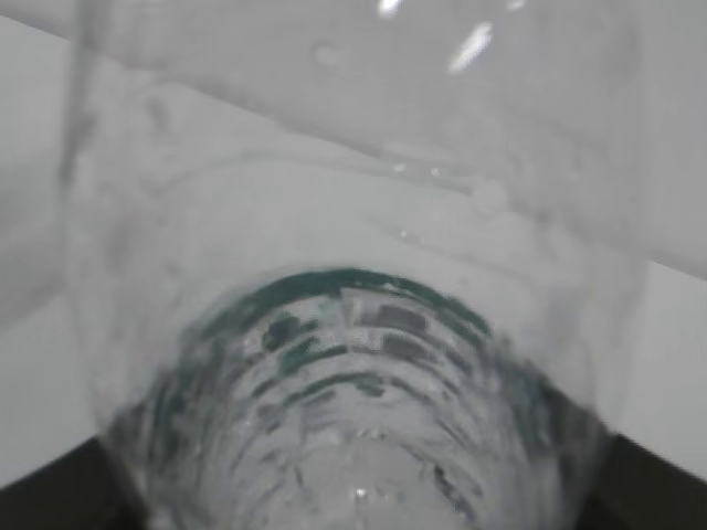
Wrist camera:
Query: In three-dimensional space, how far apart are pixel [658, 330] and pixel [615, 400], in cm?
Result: Somewhere around 8.1 centimetres.
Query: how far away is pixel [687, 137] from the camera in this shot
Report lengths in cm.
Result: Around 39.6 centimetres.
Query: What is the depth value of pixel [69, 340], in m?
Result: The camera is 0.310 metres from pixel [69, 340].
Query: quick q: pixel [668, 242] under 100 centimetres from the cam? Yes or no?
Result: Yes
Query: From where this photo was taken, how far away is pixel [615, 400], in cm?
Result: It's roughly 32.4 centimetres from the lens.
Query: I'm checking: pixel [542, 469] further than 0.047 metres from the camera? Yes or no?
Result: Yes
